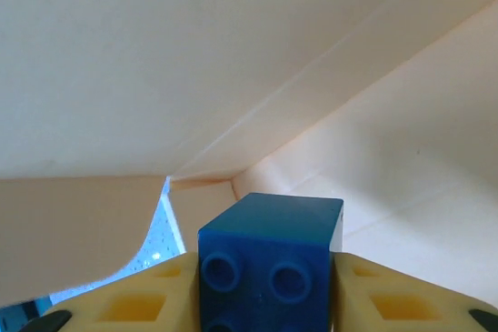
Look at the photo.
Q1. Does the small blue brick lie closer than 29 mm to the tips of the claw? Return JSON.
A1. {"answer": true}

